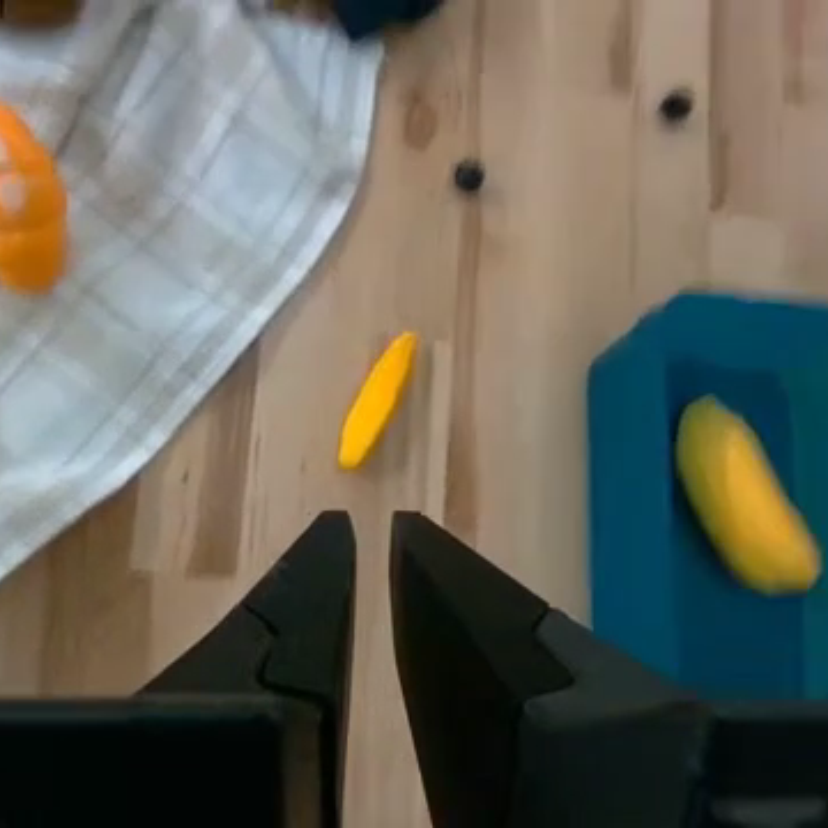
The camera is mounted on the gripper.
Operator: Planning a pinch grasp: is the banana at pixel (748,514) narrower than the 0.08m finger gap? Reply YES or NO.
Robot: YES
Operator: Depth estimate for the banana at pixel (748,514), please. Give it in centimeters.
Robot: 32.0cm
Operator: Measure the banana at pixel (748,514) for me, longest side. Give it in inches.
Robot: 3.6in
